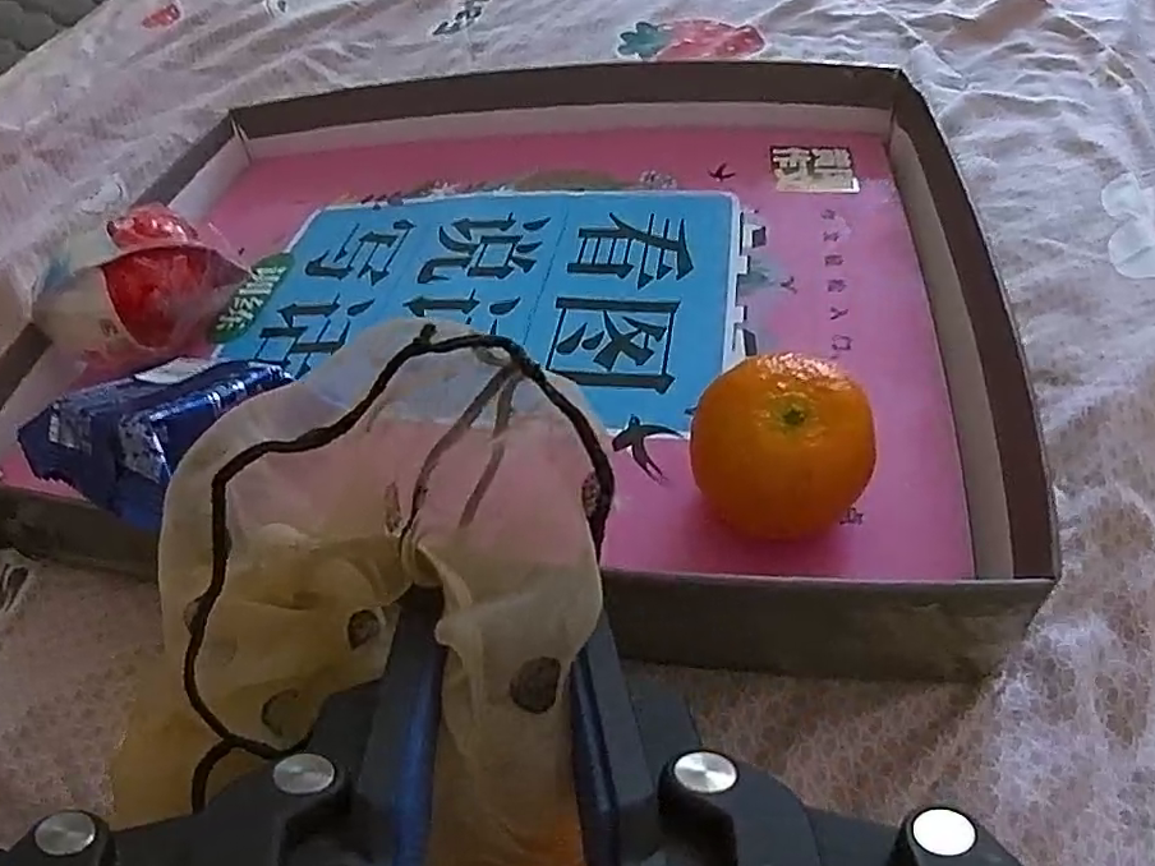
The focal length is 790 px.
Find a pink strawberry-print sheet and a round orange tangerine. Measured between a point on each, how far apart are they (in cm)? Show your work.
Pink strawberry-print sheet: at (1091, 65), depth ≈ 30.0 cm
Round orange tangerine: at (785, 442), depth ≈ 14.7 cm
Difference in the image plane ≈ 32.2 cm
Depth difference = 30.0 − 14.7 = 15.3 cm
Straight-line distance = √(difference in the image plane² + depth difference²) = √(32.2² + 15.3²) = 35.7 cm
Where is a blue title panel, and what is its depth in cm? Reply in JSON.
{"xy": [516, 270], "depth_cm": 25.3}
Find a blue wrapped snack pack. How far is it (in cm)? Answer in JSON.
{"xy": [133, 429], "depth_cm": 16.8}
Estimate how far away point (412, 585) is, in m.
0.11
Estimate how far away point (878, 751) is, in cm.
13.3
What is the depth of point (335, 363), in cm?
12.5
